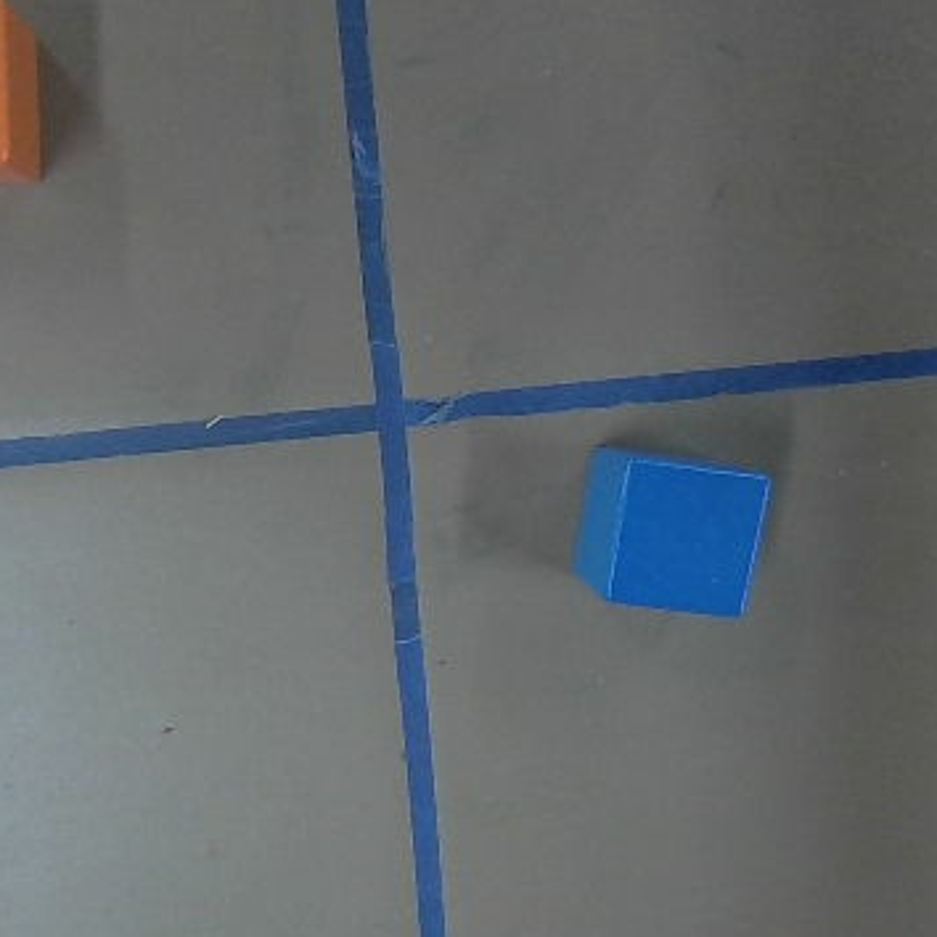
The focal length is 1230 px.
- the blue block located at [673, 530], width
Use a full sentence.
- The span of the blue block located at [673, 530] from edge to edge is 6.1 centimeters.
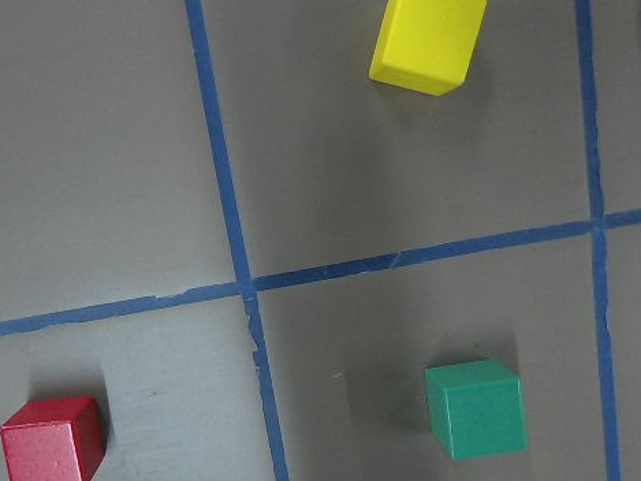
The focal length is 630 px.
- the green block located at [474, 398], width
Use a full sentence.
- The span of the green block located at [474, 398] from edge to edge is 6.0 centimeters.
